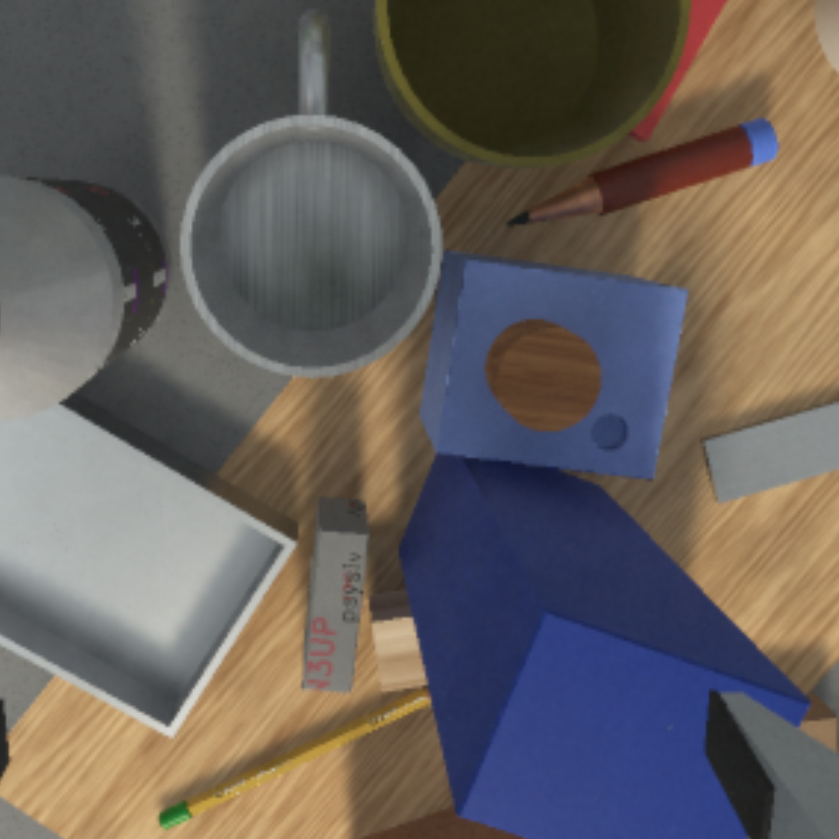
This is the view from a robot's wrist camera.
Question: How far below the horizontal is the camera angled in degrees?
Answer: 77

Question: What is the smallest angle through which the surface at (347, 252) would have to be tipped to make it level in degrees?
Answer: 0

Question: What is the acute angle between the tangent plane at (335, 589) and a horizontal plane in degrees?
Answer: 0

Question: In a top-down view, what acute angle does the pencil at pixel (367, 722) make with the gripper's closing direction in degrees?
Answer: 25

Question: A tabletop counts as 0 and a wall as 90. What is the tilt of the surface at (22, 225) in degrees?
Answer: 59

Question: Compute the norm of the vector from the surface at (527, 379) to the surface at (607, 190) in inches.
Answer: 4

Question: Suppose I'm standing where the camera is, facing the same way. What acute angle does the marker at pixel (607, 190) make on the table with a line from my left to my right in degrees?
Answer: 17

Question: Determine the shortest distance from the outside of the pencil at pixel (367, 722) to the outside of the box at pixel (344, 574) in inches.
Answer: 1

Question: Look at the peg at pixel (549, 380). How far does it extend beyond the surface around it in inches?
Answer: 1

